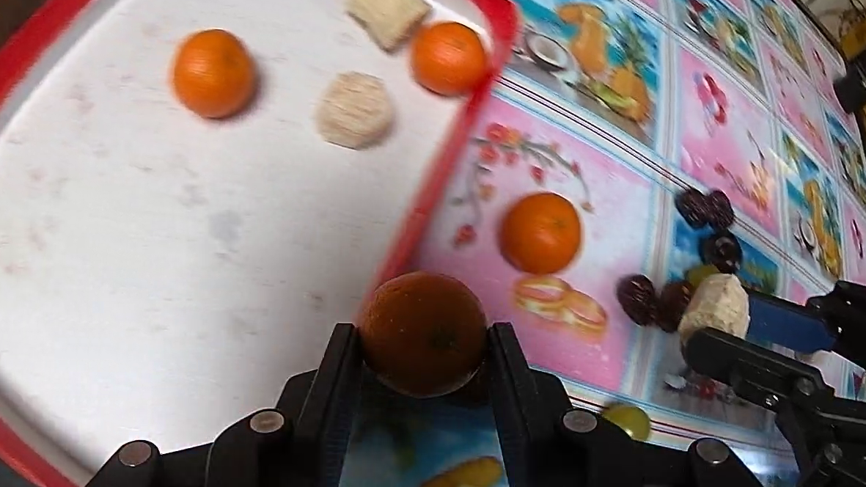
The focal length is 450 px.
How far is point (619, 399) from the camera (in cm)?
19.6
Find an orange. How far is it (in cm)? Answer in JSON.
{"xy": [424, 334], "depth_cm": 10.9}
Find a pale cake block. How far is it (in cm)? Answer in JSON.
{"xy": [714, 311], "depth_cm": 13.1}
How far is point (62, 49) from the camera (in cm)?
16.2
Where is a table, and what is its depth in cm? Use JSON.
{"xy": [592, 91], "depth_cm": 25.8}
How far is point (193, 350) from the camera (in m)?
0.15
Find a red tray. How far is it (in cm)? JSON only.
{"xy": [438, 179], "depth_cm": 18.1}
